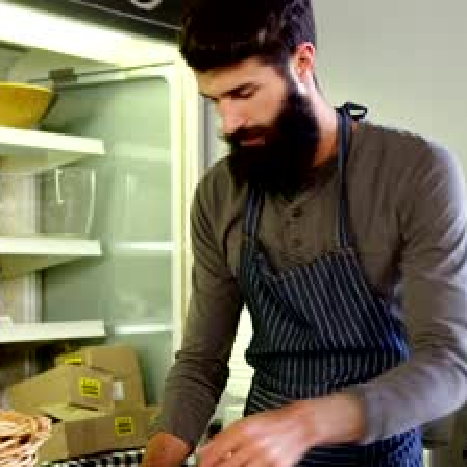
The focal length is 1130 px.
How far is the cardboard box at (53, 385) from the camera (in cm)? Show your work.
Edge pixels: (5, 392), (113, 389)
True span ≈ 30.6 cm
Span in pixels = √((113 − 5)² + (392 − 389)²) = 108 px
Distance = focal length × true span / span in pixels = 1130 × 30.6 / 108 = 320.2 cm
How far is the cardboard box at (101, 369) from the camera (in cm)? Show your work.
Edge pixels: (55, 364), (140, 364)
True span ≈ 25.0 cm
Span in pixels = 140 − 55 = 85 px
Distance = focal length × true span / span in pixels = 1130 × 25.0 / 85 = 332.4 cm
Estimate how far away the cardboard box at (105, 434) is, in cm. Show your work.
Edge pixels: (41, 411), (158, 411)
True span ≈ 31.9 cm
Span in pixels = 158 − 41 = 117 px
Distance = focal length × true span / span in pixels = 1130 × 31.9 / 117 = 308.1 cm
